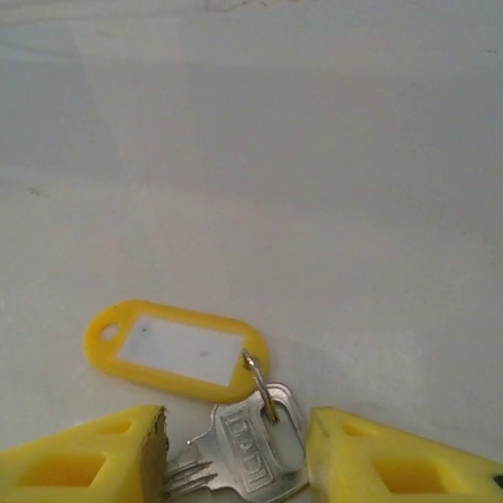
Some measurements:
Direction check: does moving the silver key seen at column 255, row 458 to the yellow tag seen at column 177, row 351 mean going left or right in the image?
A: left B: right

A

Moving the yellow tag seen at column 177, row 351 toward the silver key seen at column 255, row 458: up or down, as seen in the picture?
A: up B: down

B

